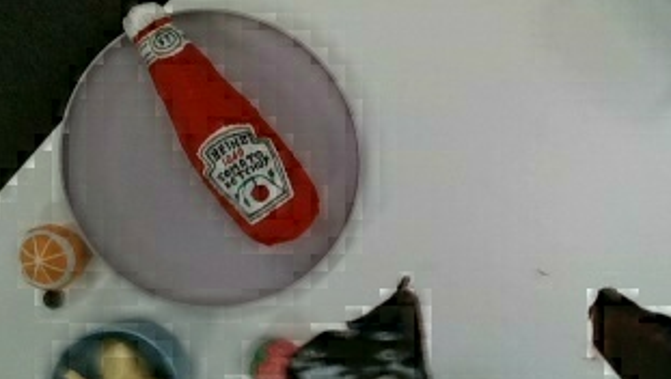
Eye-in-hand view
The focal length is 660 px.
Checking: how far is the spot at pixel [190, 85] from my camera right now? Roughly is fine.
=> 21 inches
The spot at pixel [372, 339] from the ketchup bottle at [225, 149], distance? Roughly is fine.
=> 17 inches
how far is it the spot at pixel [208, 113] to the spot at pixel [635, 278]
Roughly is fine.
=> 16 inches
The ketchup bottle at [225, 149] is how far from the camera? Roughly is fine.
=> 21 inches
